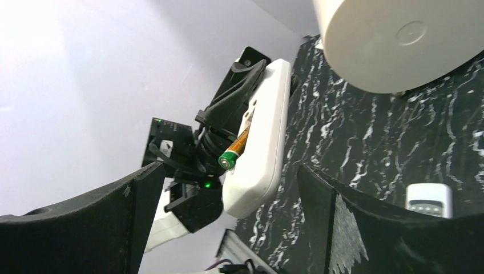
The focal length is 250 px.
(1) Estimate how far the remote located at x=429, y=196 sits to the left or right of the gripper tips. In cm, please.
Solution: 27.9 centimetres to the right
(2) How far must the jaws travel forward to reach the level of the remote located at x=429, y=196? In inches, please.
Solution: ~3.1 inches
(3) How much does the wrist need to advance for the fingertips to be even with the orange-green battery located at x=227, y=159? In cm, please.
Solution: ~0.5 centimetres
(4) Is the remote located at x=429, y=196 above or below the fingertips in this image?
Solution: below
